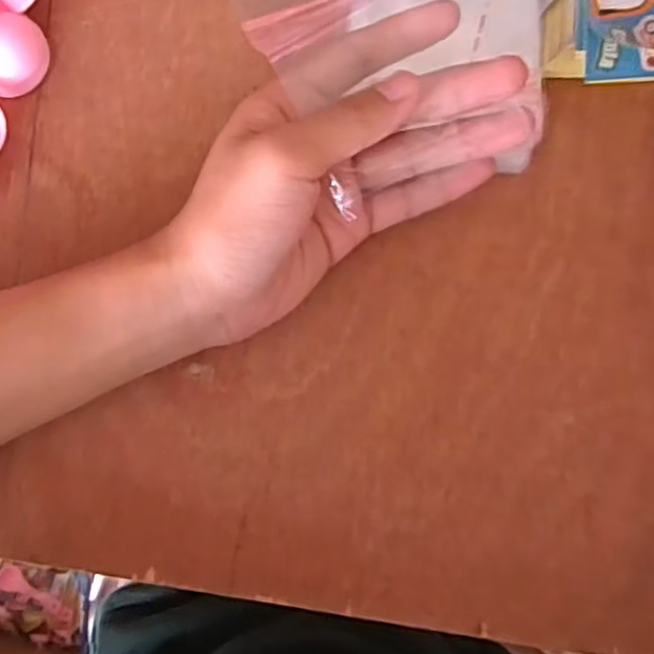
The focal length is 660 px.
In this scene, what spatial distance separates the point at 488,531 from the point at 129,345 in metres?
0.17

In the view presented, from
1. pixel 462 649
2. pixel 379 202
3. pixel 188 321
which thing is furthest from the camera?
pixel 462 649

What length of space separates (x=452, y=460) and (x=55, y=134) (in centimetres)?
23.0

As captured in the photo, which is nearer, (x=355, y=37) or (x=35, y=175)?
(x=355, y=37)

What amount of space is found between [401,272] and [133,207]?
0.12 meters

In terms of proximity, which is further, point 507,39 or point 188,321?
point 507,39

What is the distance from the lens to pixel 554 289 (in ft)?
1.03

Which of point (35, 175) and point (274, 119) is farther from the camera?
point (35, 175)

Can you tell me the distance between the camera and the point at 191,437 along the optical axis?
11.45 inches

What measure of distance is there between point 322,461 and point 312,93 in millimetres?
152

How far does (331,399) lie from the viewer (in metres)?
0.30

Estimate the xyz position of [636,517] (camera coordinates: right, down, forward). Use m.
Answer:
(0.117, 0.076, 0.310)

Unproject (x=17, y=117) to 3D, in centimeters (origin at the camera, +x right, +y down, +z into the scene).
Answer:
(-14.7, -10.0, 28.8)

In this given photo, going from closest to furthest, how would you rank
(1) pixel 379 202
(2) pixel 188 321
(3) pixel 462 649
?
1. (2) pixel 188 321
2. (1) pixel 379 202
3. (3) pixel 462 649

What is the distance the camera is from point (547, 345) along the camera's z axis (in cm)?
31.1

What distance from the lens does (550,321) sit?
31.2 centimetres

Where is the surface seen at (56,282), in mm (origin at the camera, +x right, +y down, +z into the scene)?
(-105, -17, 240)

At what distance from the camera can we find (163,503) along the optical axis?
0.939 feet

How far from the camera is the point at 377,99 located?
243mm

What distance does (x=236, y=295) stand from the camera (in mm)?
244

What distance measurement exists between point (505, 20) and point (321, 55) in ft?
0.31

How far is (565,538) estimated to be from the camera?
0.31 meters

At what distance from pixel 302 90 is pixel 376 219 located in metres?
0.06
